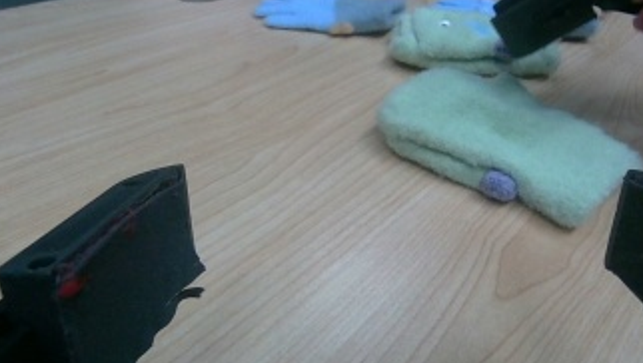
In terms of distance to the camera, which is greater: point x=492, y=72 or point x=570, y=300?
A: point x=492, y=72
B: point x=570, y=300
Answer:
A
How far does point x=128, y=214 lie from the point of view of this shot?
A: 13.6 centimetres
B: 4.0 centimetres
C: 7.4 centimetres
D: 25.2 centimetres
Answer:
C
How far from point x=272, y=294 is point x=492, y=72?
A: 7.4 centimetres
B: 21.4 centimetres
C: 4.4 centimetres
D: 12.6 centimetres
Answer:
B
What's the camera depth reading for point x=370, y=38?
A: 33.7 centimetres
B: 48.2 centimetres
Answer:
A
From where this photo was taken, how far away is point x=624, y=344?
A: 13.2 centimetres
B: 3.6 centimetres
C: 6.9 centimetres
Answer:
A
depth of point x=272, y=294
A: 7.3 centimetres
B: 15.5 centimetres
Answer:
B
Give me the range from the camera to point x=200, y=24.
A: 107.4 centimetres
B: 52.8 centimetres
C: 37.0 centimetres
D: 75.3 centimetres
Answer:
C
